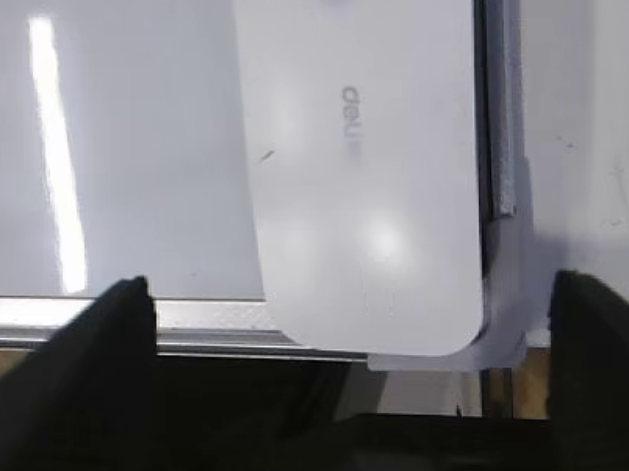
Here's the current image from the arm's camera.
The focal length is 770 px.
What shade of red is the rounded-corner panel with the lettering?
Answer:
It isn't red; it's white.
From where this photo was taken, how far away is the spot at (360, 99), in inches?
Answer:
7.9 in
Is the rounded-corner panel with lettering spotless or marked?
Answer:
Marked, with a small dark scuff
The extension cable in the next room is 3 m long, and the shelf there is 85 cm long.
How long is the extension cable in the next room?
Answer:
The extension cable is 3 m long.
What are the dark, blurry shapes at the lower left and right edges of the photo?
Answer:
The gripper's fingers
